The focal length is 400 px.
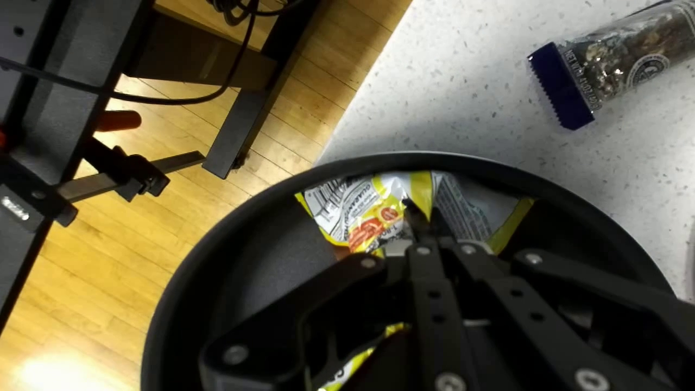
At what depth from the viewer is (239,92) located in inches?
40.07

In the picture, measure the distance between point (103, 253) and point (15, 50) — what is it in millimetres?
1132

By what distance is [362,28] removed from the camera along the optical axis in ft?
3.384

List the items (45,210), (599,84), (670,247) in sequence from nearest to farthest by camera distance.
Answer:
(599,84) < (670,247) < (45,210)

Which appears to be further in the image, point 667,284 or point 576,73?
point 576,73

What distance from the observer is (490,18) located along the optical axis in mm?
214

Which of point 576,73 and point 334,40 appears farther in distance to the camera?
point 334,40

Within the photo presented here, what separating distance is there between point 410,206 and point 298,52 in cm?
95.4

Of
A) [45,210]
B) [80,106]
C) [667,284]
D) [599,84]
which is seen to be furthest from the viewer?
[80,106]

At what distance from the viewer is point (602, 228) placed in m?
0.174

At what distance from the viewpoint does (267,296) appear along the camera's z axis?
251 mm

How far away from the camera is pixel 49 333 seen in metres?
1.299

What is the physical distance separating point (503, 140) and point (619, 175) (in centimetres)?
7.0

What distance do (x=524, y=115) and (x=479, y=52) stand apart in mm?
44

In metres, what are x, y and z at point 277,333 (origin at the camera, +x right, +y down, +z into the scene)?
(-0.017, 0.032, 0.091)

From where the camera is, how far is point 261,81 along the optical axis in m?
0.923

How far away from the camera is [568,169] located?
0.229m

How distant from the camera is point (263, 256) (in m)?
0.240

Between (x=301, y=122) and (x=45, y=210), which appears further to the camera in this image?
(x=301, y=122)

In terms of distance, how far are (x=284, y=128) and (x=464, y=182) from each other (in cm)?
96.8

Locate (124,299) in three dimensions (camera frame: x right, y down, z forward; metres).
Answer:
(-0.716, 0.343, 1.252)

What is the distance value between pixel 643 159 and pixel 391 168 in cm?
15.6

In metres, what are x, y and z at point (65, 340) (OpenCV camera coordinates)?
(-0.936, 0.490, 1.302)
